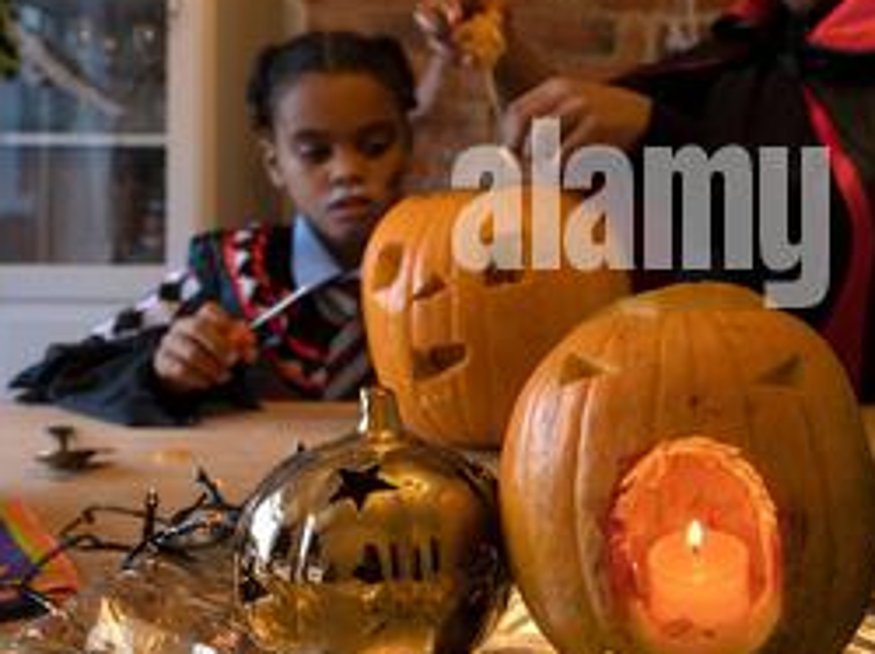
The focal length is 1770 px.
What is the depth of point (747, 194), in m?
2.18
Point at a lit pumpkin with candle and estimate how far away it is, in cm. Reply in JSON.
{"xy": [691, 498], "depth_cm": 98.3}
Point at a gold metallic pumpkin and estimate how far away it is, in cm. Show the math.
Pixel: (372, 557)
Endpoints: (257, 641), (488, 473)
Size in pixels = √((488 − 257)² + (641 − 473)²) = 286 px
True size ≈ 16.1 cm
Distance from the camera = focal length × true size / size in pixels = 1770 × 16.1 / 286 = 99.6 cm
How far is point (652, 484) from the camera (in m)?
0.99
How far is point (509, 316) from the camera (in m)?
1.51
